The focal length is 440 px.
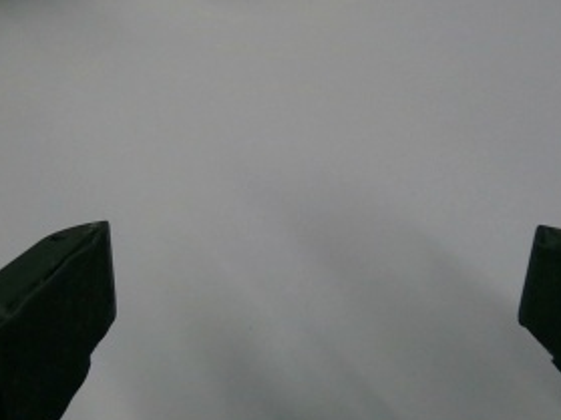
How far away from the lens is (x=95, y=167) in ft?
0.71

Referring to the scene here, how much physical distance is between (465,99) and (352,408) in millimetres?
164

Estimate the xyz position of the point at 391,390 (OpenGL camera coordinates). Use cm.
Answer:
(3.5, -5.7, -13.9)

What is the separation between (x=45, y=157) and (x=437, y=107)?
0.20 metres

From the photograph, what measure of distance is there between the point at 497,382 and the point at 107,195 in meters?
0.17

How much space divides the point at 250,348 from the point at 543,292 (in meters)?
0.10

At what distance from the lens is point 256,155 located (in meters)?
0.21

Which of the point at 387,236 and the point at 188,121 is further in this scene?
the point at 188,121

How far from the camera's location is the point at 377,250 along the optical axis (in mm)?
172

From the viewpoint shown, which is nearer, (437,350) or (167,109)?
(437,350)

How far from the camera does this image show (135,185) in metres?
0.20

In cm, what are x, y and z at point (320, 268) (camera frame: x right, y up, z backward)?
(1.5, -2.2, -16.9)

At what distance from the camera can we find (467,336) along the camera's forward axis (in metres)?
0.15

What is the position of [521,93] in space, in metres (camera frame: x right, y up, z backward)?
(0.123, 0.060, -0.223)

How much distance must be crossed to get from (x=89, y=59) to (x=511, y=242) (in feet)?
0.87

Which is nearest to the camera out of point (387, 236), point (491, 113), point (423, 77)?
point (387, 236)

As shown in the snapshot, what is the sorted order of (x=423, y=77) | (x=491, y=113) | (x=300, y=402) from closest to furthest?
(x=300, y=402) < (x=491, y=113) < (x=423, y=77)

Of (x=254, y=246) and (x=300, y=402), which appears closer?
(x=300, y=402)

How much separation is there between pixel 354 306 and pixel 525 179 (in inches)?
3.78

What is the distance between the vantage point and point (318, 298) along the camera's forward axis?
0.528ft

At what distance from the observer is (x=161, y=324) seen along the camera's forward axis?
160mm

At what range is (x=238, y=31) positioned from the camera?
0.935 feet

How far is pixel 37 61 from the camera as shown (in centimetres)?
28.5
